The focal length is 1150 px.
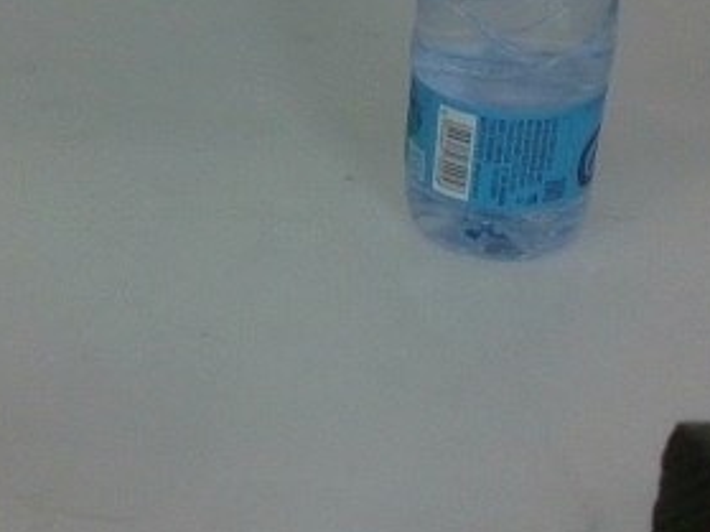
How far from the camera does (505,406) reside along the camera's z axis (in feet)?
1.120

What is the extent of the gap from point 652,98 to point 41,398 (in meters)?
0.300

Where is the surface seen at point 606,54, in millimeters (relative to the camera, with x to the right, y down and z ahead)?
(77, -65, 358)

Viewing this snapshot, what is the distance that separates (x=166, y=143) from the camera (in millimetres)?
456

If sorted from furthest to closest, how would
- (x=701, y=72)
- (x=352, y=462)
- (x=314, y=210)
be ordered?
(x=701, y=72) > (x=314, y=210) > (x=352, y=462)

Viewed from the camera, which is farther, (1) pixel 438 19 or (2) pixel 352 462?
(1) pixel 438 19

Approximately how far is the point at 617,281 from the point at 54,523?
200 mm

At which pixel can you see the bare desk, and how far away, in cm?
[77,243], 39.9 cm

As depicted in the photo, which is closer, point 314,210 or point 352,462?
point 352,462

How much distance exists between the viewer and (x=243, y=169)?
44.4 cm

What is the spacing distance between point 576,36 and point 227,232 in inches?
5.50

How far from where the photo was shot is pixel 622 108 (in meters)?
0.499

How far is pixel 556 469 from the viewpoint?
0.321 meters

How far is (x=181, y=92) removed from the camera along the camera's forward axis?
1.622ft

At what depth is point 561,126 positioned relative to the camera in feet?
1.188

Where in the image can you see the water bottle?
(515, 11)

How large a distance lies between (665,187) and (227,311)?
179mm

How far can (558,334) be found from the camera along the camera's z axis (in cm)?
37.0

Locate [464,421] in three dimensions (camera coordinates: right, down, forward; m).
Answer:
(0.031, 0.044, 0.336)
